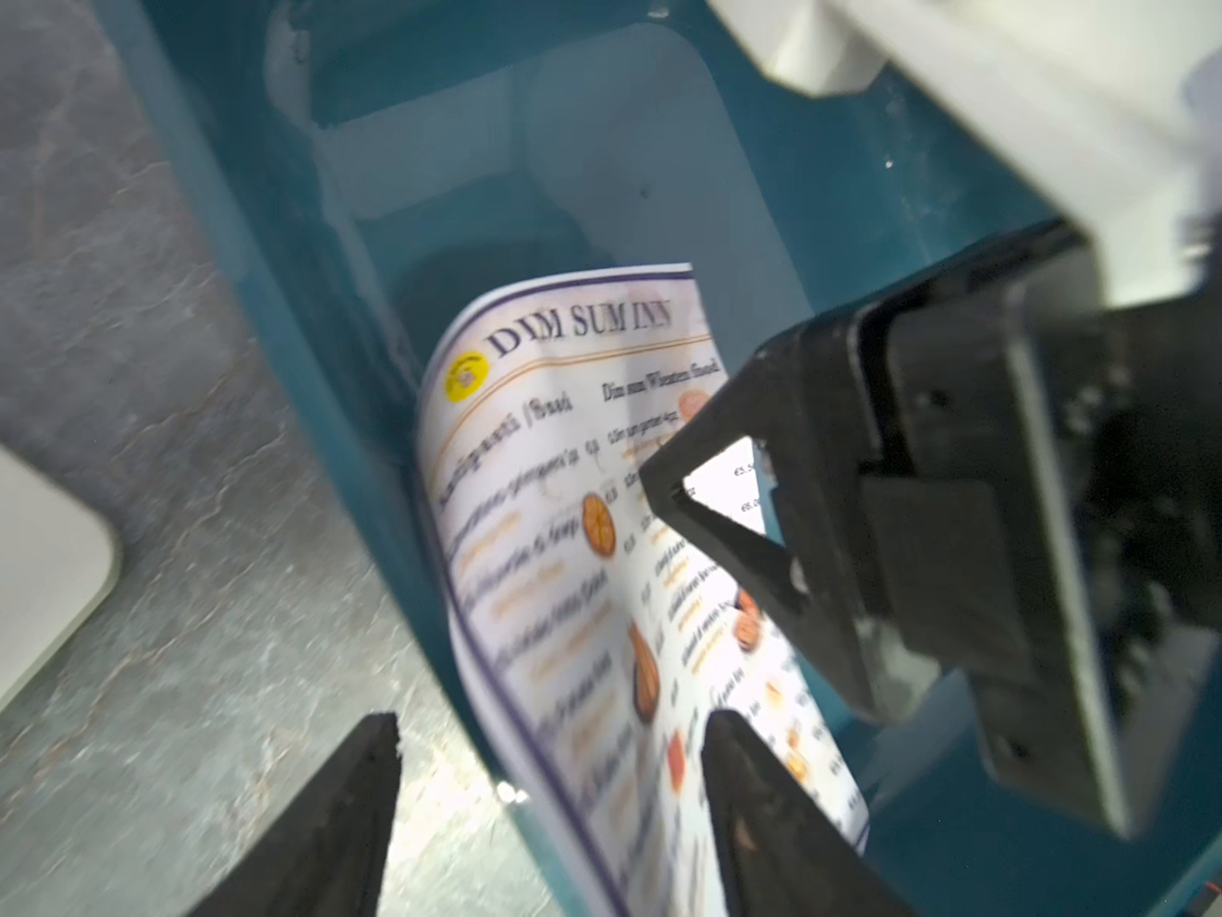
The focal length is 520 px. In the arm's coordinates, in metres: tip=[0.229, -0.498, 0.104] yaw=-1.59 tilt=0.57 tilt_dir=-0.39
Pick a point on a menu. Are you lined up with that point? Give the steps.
Menu: at (612, 635)
Where the gripper would land: (485, 622)
Gap right in the picture ≈ 0.022 m
Gap up in the picture ≈ 0.011 m, after correcting for the viewing angle (in raw pixels, the point is below the landing spot)
Picture right, in the arm's axes = (cos(yaw), sin(yaw)) = (cos(-1.59), sin(-1.59)) = (-0.019, -1.000)
Picture up, in the arm's axes = (-sin(yaw), cos(yaw)) = (1.000, -0.019)
Move = gap right * picture right + gap up * picture up = 0.022 * (-0.019, -1.000) + 0.011 * (1.000, -0.019) = (0.011, -0.022) m
Target = tip + move = (0.229, -0.498) + (0.011, -0.022) = (0.240, -0.520) m
Length of the move = sqrt(0.011^2 + (-0.022)^2) = 0.025 m
Lined up (within 0.02 m)? 0.025 >= 0.02, so no
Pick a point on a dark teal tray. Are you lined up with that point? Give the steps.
Dark teal tray: at (414, 154)
Where the gripper would land: (485, 622)
Gap right in the picture ≈ -0.026 m
Gap up in the picture ≈ 0.147 m
Picture right, in the arm's axes = (cos(yaw), sin(yaw)) = (cos(-1.59), sin(-1.59)) = (-0.019, -1.000)
Picture up, in the arm's axes = (-sin(yaw), cos(yaw)) = (1.000, -0.019)
Move = gap right * picture right + gap up * picture up = -0.026 * (-0.019, -1.000) + 0.147 * (1.000, -0.019) = (0.147, 0.023) m
Target = tip + move = (0.229, -0.498) + (0.147, 0.023) = (0.376, -0.475) m
Length of the move = sqrt(0.147^2 + 0.023^2) = 0.149 m
Lined up (within 0.02 m)? 0.149 >= 0.02, so no
